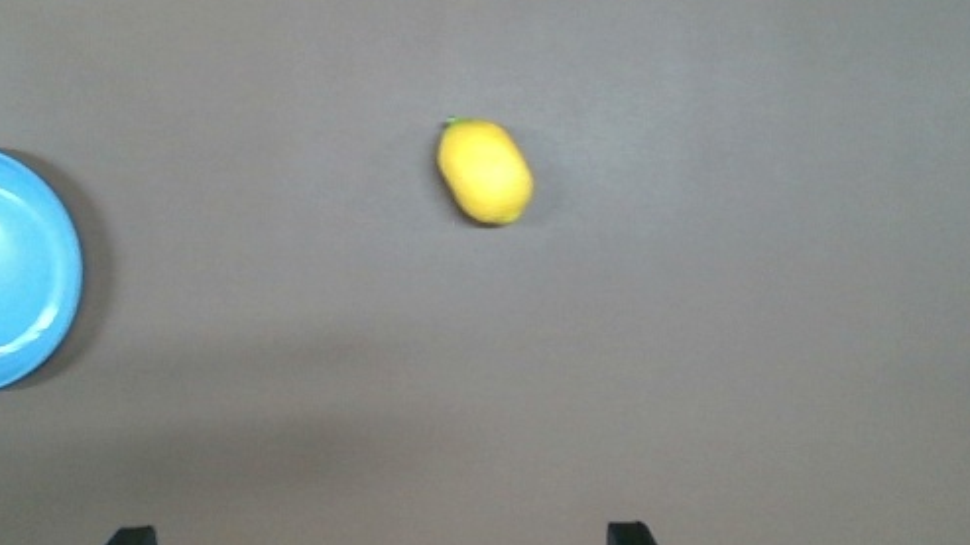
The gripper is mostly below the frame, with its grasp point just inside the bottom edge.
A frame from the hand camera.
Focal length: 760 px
Query: Measured only along the gripper's pointing direction, how far away from the fingertips is the lemon?
A. 28 centimetres B. 41 centimetres
Result: B
Query: Tell me whether the hand should shift up or down, as the wrist camera sees it, to point at the lemon.
A. up B. down
Result: A
Query: Which way should I jog the tool to line it up with the lemon, left or right?
A. right B. left
Result: A
